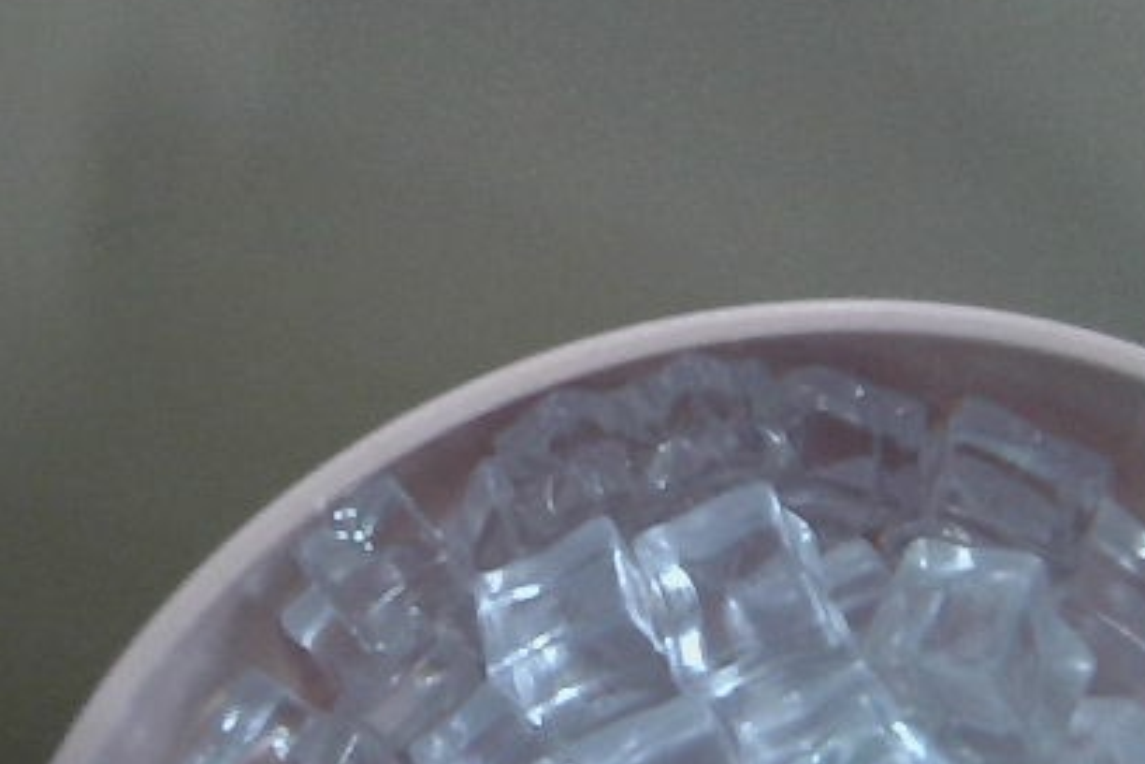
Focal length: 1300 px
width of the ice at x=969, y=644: 0.031 m
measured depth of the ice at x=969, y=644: 0.186 m
